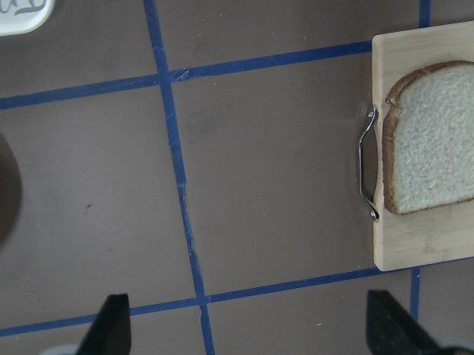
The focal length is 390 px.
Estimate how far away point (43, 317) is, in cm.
41.2
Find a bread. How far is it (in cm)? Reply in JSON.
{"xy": [434, 120], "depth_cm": 34.8}
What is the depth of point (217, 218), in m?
0.390
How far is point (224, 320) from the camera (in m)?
0.428
